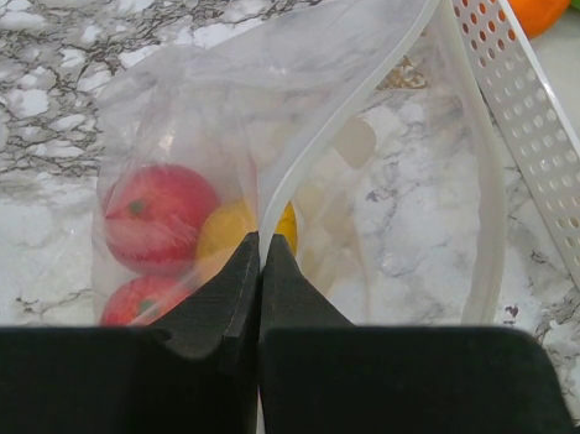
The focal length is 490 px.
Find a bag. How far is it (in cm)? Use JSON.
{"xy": [297, 111], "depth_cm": 37.1}
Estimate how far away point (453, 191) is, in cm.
37.5
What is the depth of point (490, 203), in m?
0.375
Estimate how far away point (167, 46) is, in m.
0.378
